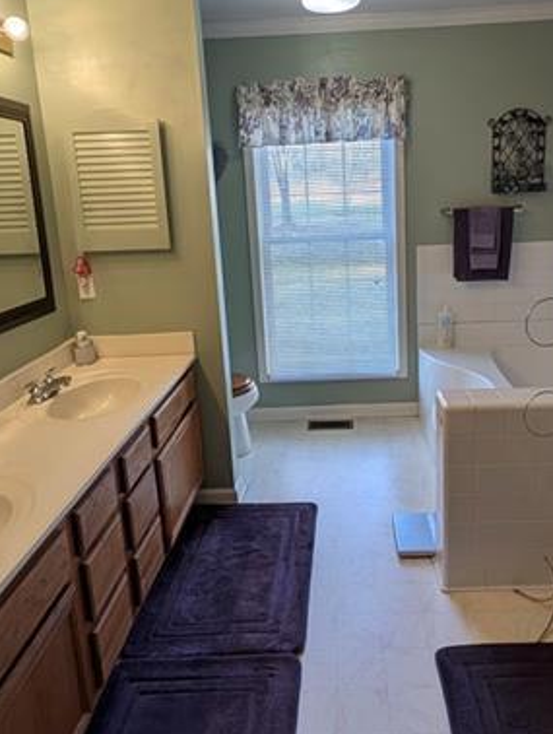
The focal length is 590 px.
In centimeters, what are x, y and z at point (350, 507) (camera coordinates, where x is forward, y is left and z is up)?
(299, -38, -67)

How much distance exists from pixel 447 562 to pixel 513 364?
175 cm

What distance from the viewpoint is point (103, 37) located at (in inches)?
96.1

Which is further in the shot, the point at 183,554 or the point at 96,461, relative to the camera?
the point at 183,554

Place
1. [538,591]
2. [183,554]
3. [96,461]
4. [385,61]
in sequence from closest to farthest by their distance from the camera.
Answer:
[96,461], [538,591], [183,554], [385,61]

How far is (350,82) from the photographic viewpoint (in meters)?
3.30

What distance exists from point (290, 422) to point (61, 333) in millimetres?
1731

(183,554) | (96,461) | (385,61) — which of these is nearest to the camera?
(96,461)

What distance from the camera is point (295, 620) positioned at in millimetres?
2281

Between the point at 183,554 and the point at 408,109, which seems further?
the point at 408,109

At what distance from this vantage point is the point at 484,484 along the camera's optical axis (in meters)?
2.18

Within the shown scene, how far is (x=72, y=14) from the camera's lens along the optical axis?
2432 millimetres

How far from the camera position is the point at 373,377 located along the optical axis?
3893mm

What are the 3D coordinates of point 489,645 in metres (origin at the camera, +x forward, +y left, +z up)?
(2.07, -0.74, -0.93)

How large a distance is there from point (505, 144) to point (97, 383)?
104 inches

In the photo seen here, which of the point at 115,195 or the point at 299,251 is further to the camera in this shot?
the point at 299,251

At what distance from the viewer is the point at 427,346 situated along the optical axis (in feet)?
12.2

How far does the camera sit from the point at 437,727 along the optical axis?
184cm

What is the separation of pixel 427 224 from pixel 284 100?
115 centimetres

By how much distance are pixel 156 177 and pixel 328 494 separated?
1774 millimetres

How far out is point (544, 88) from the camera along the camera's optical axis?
3.22 meters

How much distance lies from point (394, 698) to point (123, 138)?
2342 mm

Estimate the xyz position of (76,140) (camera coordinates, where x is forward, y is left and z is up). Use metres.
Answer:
(2.57, 0.86, 1.00)
